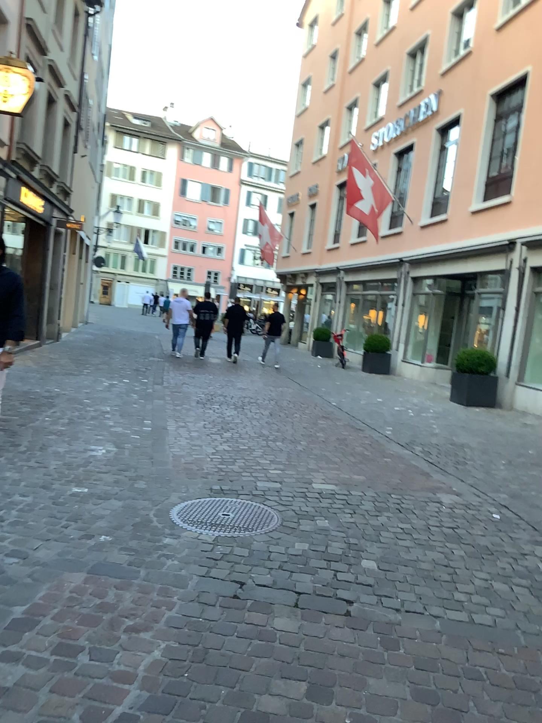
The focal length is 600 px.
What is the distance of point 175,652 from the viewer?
229 centimetres

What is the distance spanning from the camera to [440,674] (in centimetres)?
233

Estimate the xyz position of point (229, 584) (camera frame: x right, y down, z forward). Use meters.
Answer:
(-0.20, 1.12, 2.92)

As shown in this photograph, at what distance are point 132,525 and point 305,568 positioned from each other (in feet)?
3.52

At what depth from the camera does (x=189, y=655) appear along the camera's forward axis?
2283 millimetres

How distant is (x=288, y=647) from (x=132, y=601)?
724mm

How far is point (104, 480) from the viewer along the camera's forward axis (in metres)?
4.28

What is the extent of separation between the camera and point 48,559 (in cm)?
301

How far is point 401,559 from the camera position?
3.46 m

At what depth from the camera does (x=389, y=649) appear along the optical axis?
2469 mm

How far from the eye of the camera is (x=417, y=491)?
15.9 ft

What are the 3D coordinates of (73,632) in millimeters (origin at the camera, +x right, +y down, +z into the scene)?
(-768, 1090, 2354)

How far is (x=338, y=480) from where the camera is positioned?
497 cm

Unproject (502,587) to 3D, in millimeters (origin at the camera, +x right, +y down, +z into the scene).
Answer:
(1252, 1258, 3244)
